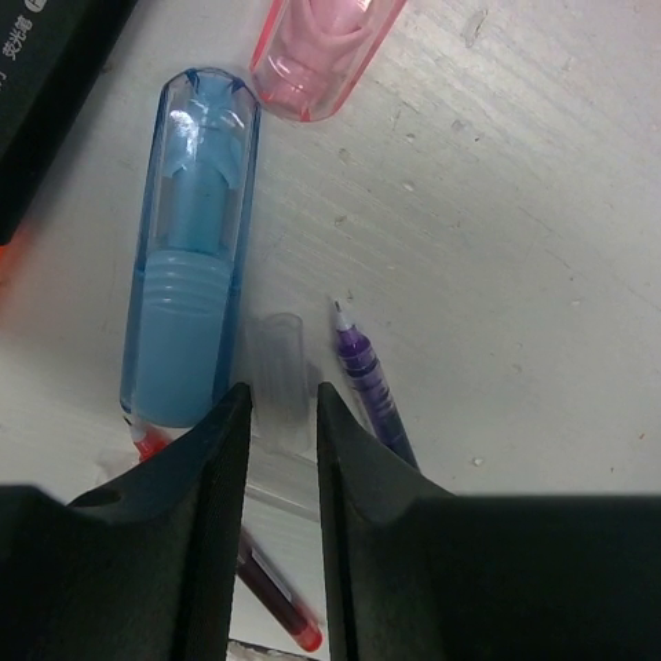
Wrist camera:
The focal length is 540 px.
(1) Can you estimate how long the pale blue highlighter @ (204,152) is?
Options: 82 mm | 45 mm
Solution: 82 mm
